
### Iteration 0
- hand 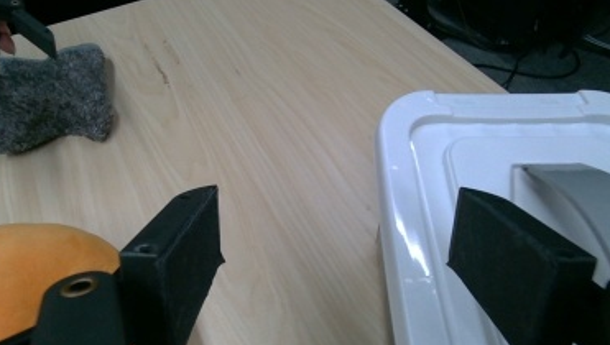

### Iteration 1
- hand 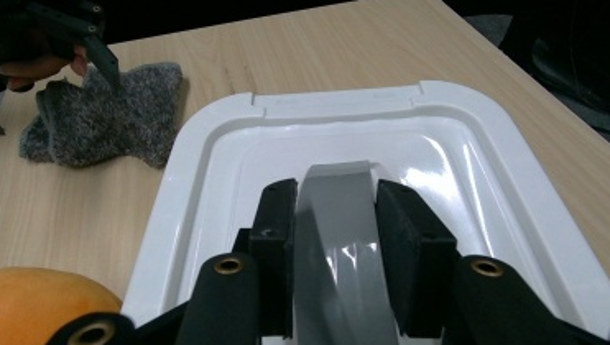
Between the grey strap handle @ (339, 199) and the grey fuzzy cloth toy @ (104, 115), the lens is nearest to the grey strap handle.
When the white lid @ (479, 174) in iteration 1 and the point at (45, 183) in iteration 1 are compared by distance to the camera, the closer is the white lid @ (479, 174) in iteration 1.
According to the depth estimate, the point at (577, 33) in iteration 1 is 130.8 cm from the camera.
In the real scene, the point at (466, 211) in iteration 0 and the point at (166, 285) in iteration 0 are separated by 7.4 cm, point to point.
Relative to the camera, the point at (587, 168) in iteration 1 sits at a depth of 33.1 cm.
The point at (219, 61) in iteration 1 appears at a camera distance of 45.6 cm.
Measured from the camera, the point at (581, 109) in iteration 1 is 138.7 cm away.
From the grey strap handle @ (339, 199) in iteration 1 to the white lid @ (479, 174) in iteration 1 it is 10.3 cm.
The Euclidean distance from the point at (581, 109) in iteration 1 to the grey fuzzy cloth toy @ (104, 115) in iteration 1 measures 165.0 cm.
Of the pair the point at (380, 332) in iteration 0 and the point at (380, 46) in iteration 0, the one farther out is the point at (380, 46) in iteration 0.
